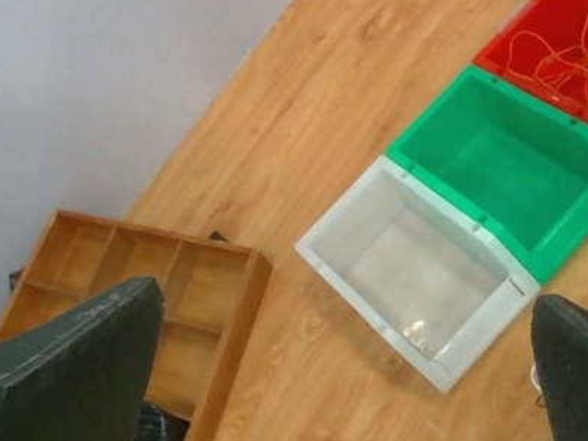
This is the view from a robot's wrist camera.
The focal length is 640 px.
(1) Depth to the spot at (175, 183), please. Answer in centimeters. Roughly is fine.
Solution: It's roughly 82 cm from the lens.
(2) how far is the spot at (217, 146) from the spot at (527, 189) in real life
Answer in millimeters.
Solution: Estimated: 394 mm.
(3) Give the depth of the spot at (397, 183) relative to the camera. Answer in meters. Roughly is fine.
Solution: Close to 0.59 m.
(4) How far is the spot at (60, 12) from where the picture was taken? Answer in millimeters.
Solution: About 688 mm from the camera.
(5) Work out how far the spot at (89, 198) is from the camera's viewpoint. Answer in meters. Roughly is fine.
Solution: Estimated at 0.80 m.
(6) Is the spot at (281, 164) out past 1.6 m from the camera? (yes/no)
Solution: No
